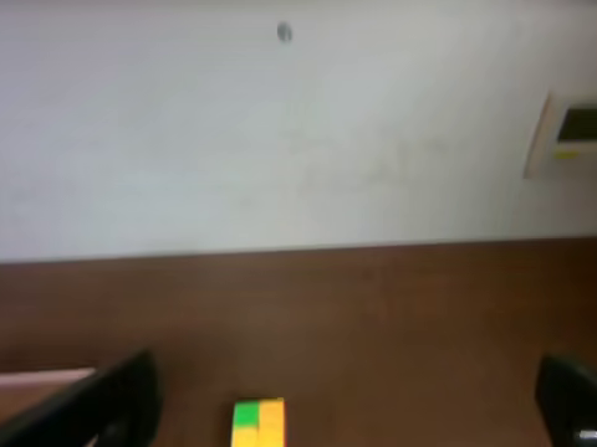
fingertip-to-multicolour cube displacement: left: 10 cm, then down: 27 cm, then forward: 21 cm
